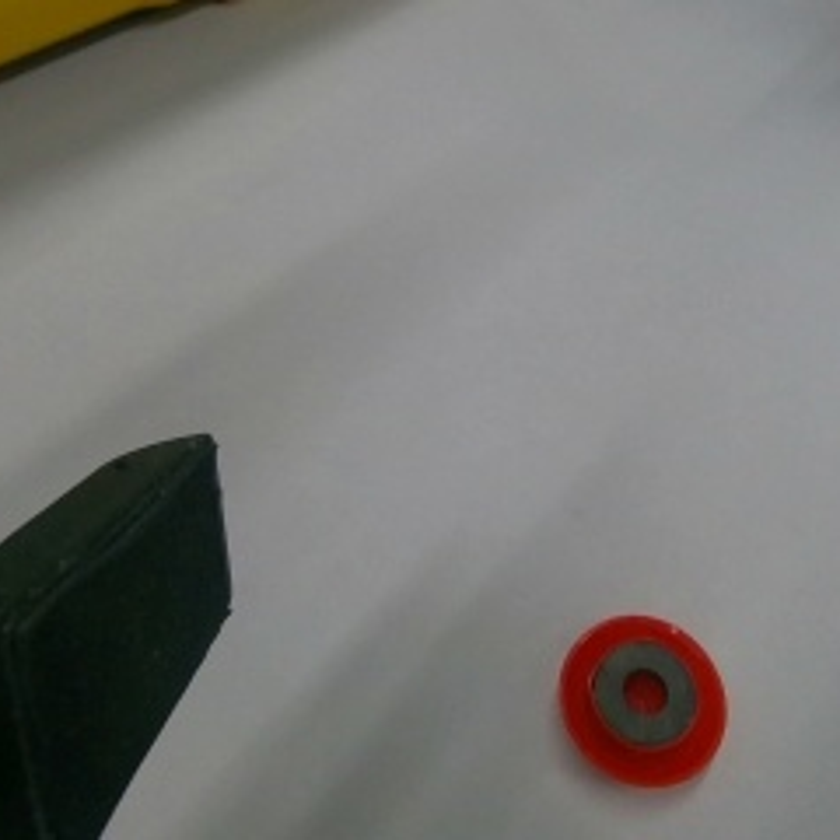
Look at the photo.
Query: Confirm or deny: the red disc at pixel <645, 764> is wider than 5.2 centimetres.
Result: No.
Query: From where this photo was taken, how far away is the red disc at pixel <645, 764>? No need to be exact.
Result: 5 inches.
